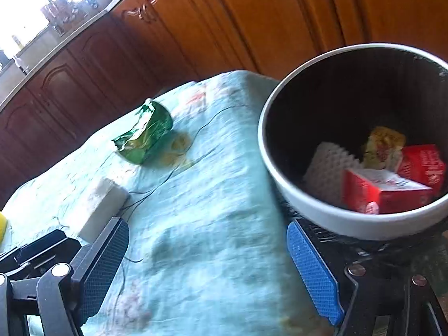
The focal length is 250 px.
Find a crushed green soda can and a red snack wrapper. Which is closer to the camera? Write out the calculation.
Crushed green soda can: pixel (133, 144), depth ≈ 28.3 cm
Red snack wrapper: pixel (371, 191), depth ≈ 13.7 cm
Compare the depths: 13.7 < 28.3
Answer: red snack wrapper
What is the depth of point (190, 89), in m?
0.372
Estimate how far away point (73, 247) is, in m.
0.161
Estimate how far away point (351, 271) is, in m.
0.070
